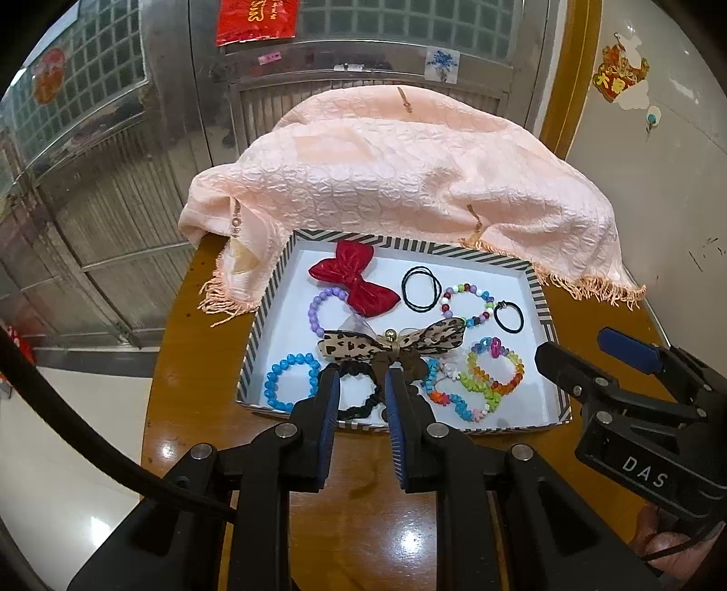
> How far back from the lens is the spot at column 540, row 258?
The spot at column 540, row 258 lies at roughly 39.0 centimetres from the camera.
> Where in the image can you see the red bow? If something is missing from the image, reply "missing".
column 357, row 284
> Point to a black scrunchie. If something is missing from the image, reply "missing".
column 359, row 391
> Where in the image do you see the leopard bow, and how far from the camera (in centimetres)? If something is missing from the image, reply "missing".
column 395, row 343, 27.5 centimetres
